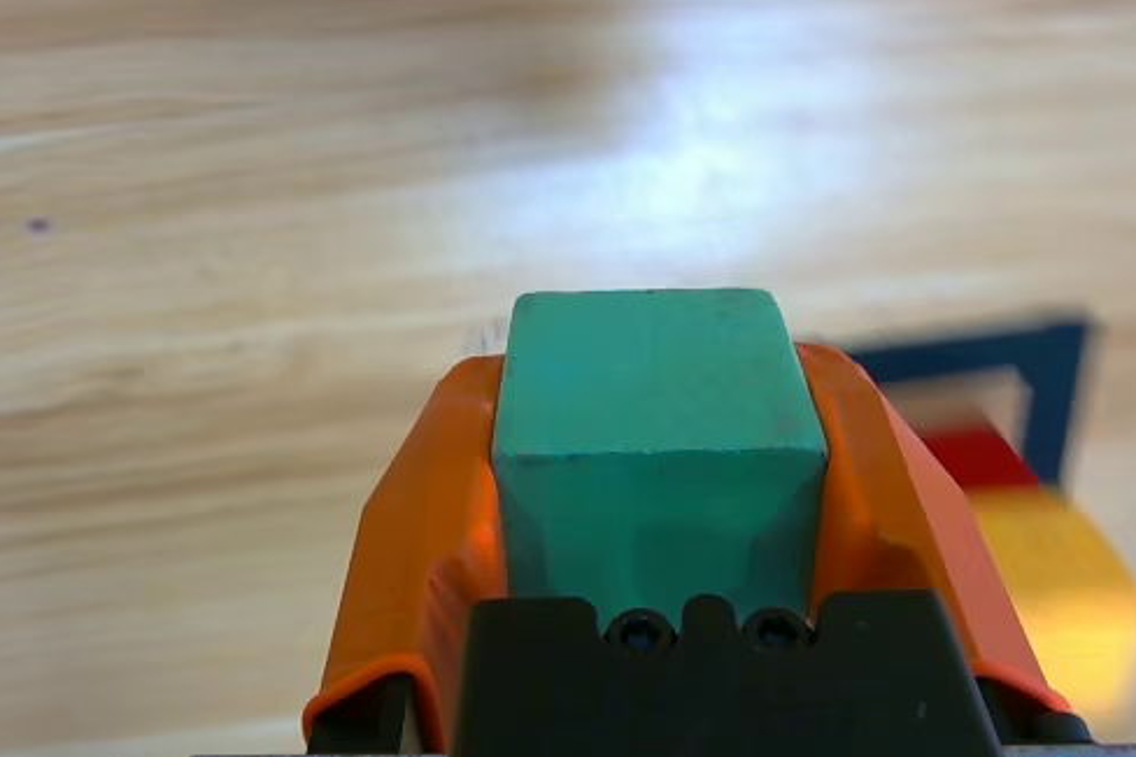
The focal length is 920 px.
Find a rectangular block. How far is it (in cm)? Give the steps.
Location: (662, 453)
Edges: (494, 459), (824, 453)
Size in pixels = √((824 - 494)² + (459 - 453)²) = 330 px
Actual size ≈ 4.0 cm
Depth = focal length × actual size / size in pixels = 920 × 4.0 / 330 = 11.2 cm
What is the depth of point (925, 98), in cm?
23.7
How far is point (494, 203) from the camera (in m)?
0.24
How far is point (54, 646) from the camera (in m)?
0.31
